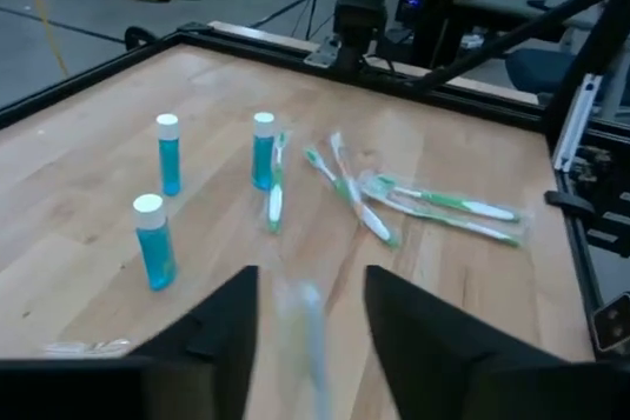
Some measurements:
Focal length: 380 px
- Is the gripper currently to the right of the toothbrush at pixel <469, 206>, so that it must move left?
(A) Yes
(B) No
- (B) No
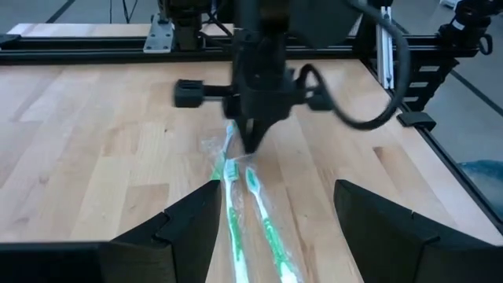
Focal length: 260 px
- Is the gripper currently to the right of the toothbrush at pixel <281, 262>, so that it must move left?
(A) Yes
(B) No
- (B) No
